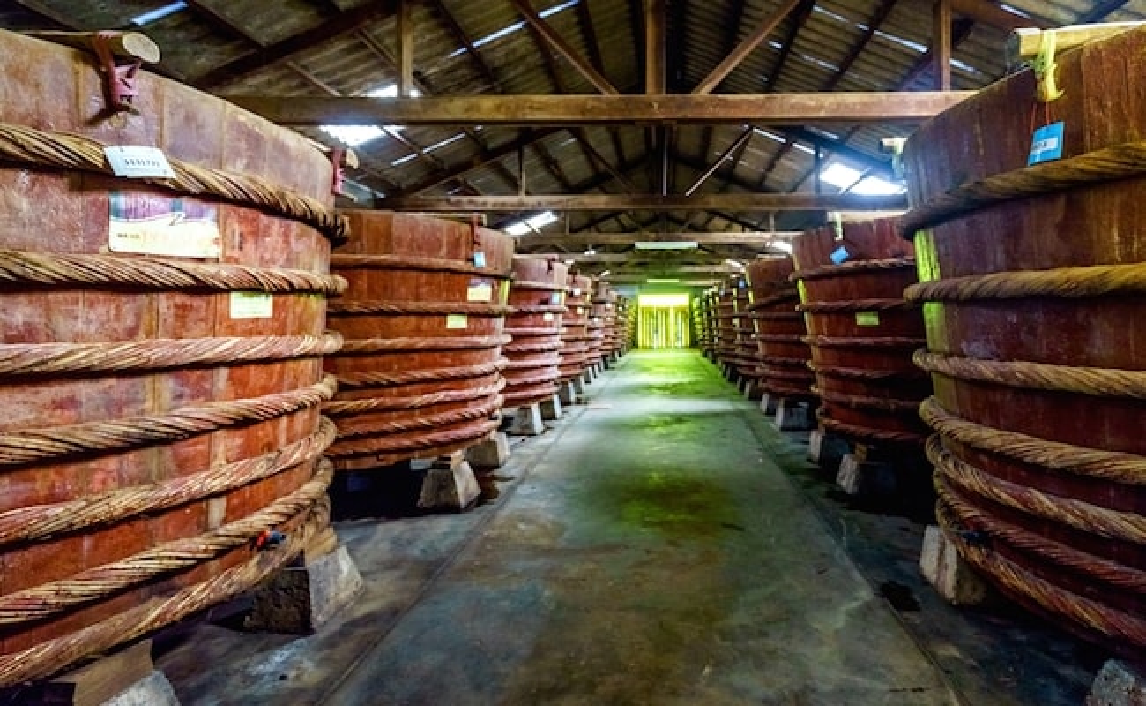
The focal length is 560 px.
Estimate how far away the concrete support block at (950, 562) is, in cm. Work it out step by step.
Endpoints: (924, 530), (980, 603)
Real span ≈ 37.9 cm
Apparent span = √((980 − 924)² + (603 − 530)²) = 92 px
Distance from the camera = focal length × real span ÷ apparent span = 560 × 37.9 ÷ 92 = 230.7 cm
